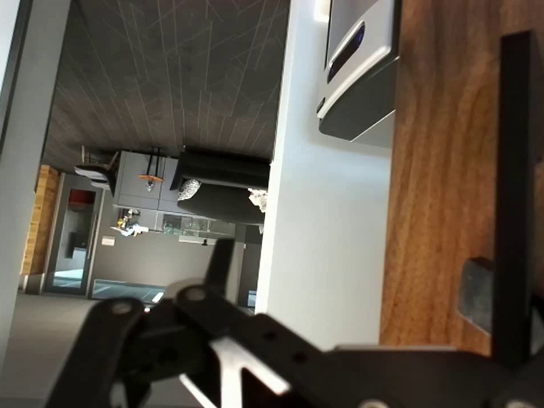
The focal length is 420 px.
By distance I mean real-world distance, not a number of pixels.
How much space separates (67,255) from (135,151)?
2.81 metres

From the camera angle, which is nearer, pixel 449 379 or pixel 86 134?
pixel 449 379

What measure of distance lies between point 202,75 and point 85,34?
0.91m

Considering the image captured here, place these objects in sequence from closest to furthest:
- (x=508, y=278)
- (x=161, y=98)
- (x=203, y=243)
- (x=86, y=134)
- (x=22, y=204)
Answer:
(x=508, y=278) → (x=22, y=204) → (x=161, y=98) → (x=86, y=134) → (x=203, y=243)

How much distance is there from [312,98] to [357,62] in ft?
1.25

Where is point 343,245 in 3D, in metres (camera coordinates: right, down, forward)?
(0.168, 0.099, 0.983)

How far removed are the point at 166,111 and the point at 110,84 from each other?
647mm

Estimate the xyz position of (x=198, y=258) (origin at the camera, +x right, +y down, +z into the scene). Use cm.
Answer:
(-126.3, 92.5, 707.0)

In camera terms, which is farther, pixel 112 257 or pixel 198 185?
pixel 112 257

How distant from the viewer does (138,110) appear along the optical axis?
4.38m

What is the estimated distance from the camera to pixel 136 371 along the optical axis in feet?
0.36

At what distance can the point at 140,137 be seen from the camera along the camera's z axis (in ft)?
17.24

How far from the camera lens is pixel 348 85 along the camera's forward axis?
2.219 feet

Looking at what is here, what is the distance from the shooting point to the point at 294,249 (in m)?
0.96

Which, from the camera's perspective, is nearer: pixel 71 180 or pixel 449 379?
pixel 449 379

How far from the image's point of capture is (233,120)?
4381mm

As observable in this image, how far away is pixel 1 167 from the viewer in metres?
1.86

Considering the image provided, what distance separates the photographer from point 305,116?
100.8cm

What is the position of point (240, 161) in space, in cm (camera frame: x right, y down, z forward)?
(-41.9, -56.0, 551.4)

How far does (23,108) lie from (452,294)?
2300 mm

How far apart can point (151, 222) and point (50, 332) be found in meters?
2.44

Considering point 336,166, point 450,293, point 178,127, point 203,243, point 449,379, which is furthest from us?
point 203,243

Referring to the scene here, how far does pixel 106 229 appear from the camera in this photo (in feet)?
23.66
